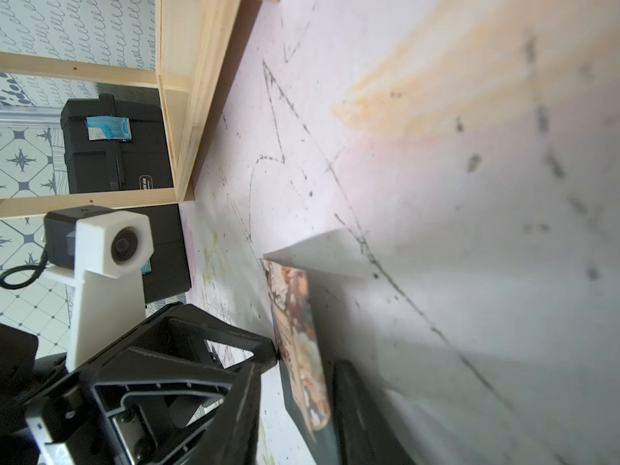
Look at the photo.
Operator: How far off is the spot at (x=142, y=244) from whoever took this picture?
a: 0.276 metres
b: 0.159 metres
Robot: b
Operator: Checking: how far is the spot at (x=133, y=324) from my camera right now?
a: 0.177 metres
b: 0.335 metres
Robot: a
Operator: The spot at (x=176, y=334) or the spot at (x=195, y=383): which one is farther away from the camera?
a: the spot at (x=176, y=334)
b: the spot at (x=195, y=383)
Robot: a
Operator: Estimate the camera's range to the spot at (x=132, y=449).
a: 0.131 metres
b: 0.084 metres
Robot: a
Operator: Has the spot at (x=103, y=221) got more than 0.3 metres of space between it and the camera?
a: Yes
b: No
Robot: b
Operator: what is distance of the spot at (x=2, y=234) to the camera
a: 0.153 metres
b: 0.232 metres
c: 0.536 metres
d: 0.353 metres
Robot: c
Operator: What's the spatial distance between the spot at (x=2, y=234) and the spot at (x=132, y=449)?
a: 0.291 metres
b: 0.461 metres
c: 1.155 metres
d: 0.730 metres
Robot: d
